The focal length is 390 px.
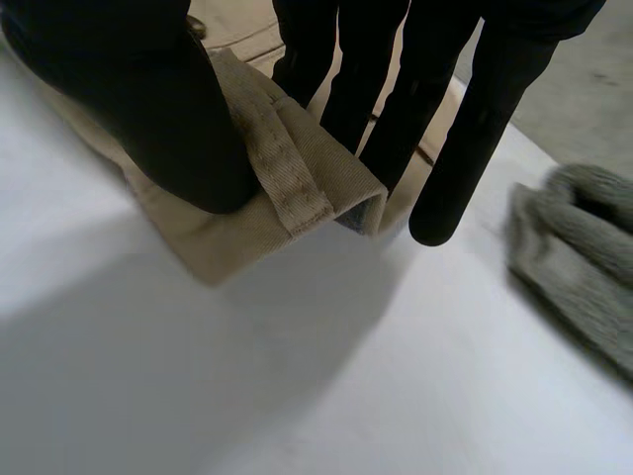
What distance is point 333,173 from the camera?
103 millimetres

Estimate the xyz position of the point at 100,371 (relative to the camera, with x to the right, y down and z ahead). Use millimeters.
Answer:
(-51, 33, 93)

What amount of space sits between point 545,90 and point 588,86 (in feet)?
0.163

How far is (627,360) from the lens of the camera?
191 millimetres

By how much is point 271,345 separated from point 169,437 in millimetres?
39

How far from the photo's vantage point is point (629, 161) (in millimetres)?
517

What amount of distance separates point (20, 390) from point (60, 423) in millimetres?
11

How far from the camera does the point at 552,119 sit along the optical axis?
0.545m

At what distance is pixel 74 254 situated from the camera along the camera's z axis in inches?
4.29

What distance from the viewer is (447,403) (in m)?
0.142

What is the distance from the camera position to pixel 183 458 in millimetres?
90

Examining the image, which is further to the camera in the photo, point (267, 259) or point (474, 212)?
point (474, 212)

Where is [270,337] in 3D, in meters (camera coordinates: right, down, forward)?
(-0.013, 0.033, 0.123)

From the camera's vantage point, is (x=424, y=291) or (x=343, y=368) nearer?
(x=343, y=368)

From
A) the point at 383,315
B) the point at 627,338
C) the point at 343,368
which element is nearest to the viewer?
the point at 343,368

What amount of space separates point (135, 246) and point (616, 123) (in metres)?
0.618

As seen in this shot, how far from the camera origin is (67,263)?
10.6 cm

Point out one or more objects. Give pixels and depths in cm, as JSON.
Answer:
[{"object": "shorts", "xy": [288, 178], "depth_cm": 9.8}]
